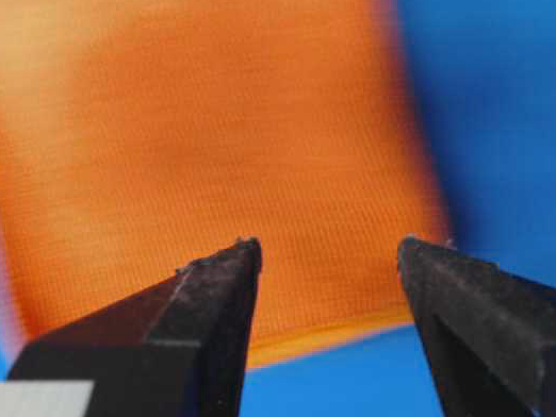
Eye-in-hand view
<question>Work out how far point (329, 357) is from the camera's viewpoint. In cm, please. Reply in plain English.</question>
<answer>Roughly 22.1 centimetres from the viewpoint.</answer>
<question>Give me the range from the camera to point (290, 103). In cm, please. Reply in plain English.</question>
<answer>It's 22.0 centimetres away.</answer>
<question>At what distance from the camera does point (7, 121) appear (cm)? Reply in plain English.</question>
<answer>I'd estimate 23.5 centimetres.</answer>
